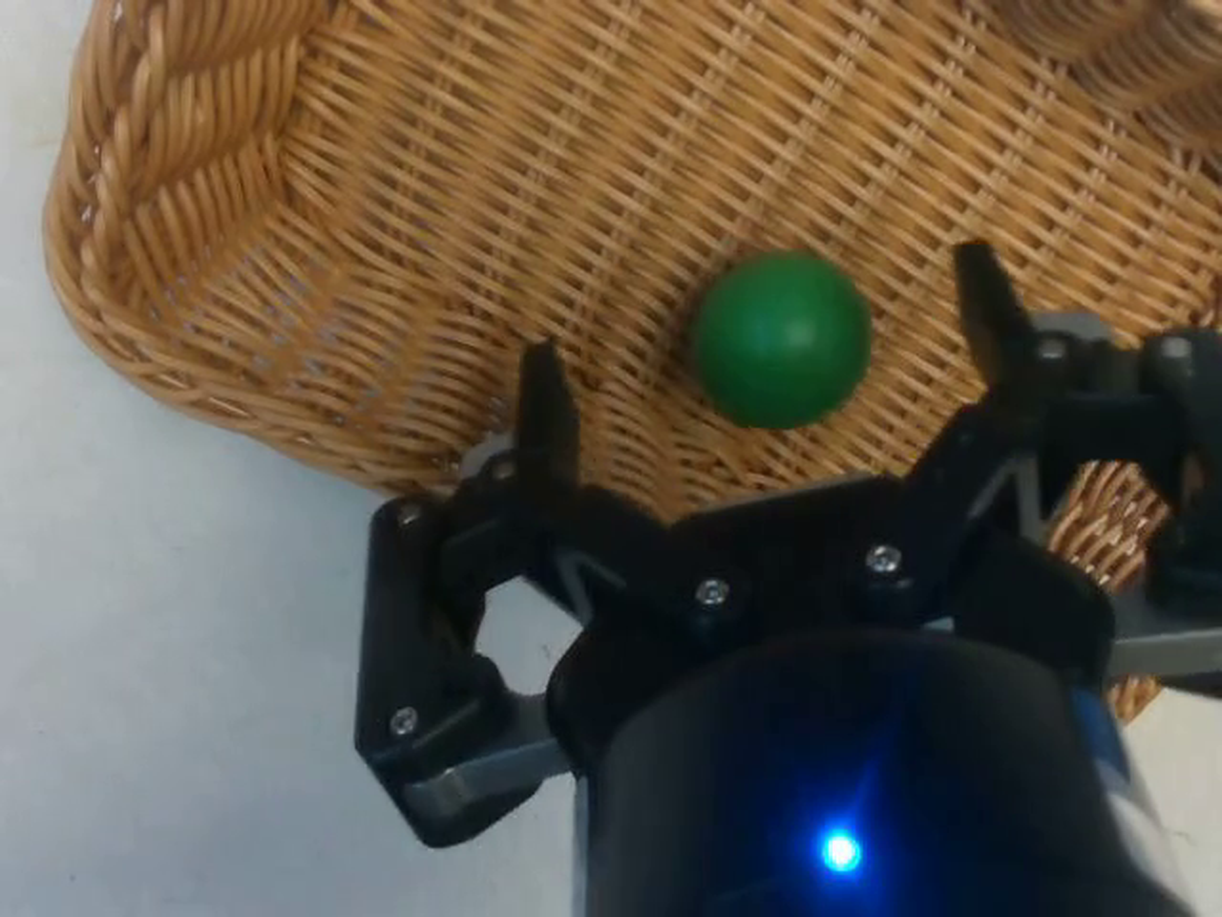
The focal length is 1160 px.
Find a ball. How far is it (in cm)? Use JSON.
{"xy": [783, 323], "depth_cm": 28.2}
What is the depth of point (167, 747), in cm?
37.7
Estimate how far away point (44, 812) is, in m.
0.388
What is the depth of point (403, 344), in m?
0.295
